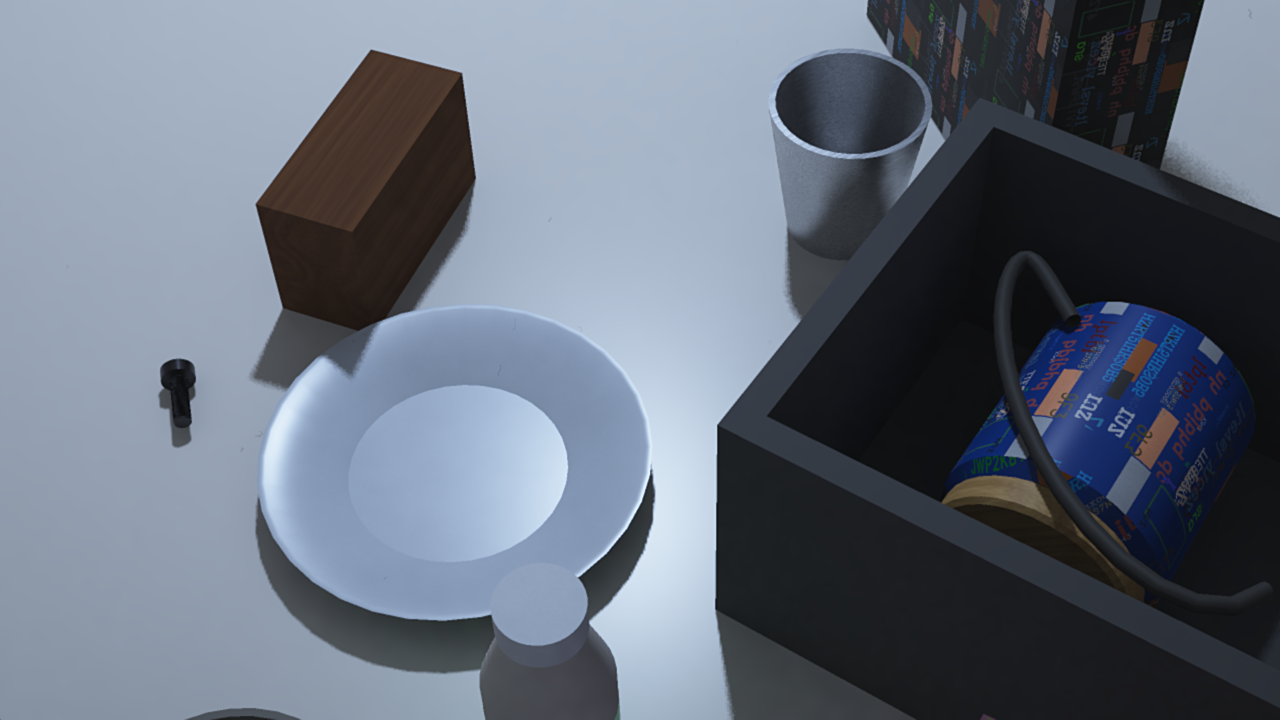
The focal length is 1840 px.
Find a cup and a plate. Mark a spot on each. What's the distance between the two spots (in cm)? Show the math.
Cup: at (845, 121), depth ≈ 85.9 cm
Plate: at (452, 458), depth ≈ 78.2 cm
Difference in the image plane ≈ 23.3 cm
Depth difference = 85.9 - 78.2 = 7.7 cm
Distance = √(difference in the image plane² + depth difference²) = √(23.3² + 7.7²) = 24.5 cm
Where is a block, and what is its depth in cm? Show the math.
Location: (368, 190)
Opposite edges: (289, 309), (445, 68)
Size in pixels = √((445 - 289)² + (309 - 68)²) = 287 px
Actual size ≈ 13.1 cm
Distance from the camera = focal length · actual size / size in pixels = 1840 · 13.1 / 287 = 84.0 cm
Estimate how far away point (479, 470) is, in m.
0.777
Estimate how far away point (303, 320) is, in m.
0.840
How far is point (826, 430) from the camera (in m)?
0.717
